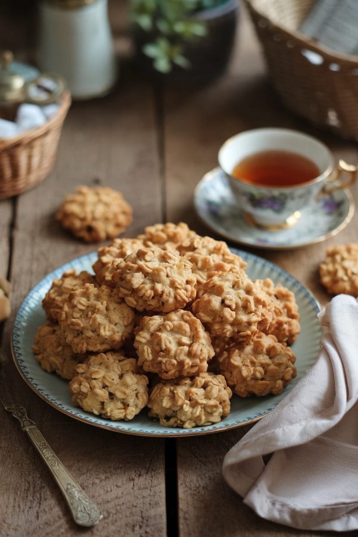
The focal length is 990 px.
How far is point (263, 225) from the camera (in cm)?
95.0
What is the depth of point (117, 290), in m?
0.748
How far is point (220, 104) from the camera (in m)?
1.168
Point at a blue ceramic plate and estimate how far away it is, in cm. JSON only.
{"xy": [141, 421], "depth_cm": 72.3}
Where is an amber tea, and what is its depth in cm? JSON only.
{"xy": [275, 168], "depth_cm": 96.6}
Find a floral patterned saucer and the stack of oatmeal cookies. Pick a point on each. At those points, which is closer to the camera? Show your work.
Floral patterned saucer: pixel (251, 235), depth ≈ 93.9 cm
Stack of oatmeal cookies: pixel (168, 329), depth ≈ 71.8 cm
Compare the depths: 71.8 < 93.9
Closer: stack of oatmeal cookies
